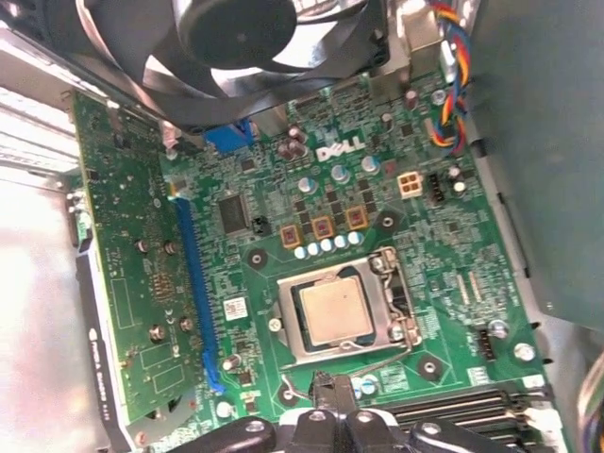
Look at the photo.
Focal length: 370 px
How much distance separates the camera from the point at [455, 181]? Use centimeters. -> 18.5
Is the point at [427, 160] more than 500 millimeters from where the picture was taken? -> no
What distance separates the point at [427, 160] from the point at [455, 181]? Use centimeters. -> 1.9
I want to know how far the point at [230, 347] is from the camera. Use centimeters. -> 21.2
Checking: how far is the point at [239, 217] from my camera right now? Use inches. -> 8.6
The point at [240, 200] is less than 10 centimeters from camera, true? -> no
